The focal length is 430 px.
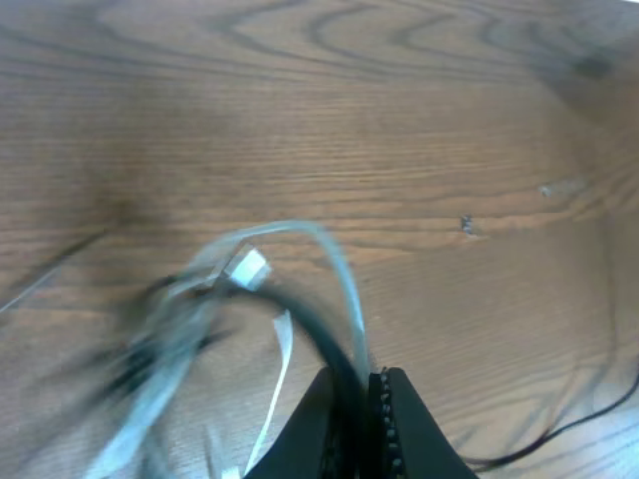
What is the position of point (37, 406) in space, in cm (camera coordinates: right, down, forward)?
(-18.7, 11.2, 30.6)

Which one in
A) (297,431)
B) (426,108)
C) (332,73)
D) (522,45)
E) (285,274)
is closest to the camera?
(297,431)

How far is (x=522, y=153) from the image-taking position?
51.0 cm

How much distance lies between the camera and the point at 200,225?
367 millimetres

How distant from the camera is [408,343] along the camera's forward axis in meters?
0.402

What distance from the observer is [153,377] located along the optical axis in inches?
13.03

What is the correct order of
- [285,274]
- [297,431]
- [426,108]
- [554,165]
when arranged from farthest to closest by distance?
[554,165] > [426,108] > [285,274] > [297,431]

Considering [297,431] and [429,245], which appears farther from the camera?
[429,245]

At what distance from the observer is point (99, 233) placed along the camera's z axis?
343 millimetres

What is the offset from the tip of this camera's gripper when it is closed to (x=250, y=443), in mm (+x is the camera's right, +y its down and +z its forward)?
(-61, 125, 246)

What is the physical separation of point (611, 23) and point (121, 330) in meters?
0.806

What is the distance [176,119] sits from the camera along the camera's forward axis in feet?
1.254

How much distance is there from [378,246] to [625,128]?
46.5 cm

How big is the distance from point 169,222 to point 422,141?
271 mm

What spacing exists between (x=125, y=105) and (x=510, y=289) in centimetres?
41.2

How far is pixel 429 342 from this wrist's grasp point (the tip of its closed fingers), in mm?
337

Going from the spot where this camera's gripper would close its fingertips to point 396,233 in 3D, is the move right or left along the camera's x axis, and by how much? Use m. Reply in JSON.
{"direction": "right", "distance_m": 0.068}

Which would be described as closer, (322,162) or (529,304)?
(322,162)

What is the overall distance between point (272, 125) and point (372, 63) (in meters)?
0.144

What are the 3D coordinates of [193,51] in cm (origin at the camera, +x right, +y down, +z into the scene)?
(-11.3, -17.0, 40.2)

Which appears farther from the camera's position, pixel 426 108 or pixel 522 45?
pixel 522 45

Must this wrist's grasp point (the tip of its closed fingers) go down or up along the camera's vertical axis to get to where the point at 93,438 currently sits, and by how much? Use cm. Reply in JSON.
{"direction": "down", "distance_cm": 10.3}

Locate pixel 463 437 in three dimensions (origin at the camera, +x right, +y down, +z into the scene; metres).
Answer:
(0.138, 0.188, 0.398)

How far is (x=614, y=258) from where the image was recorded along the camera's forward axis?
0.523 metres

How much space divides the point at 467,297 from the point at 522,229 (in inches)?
4.64

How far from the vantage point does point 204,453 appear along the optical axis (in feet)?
1.080

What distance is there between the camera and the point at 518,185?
49.7 cm
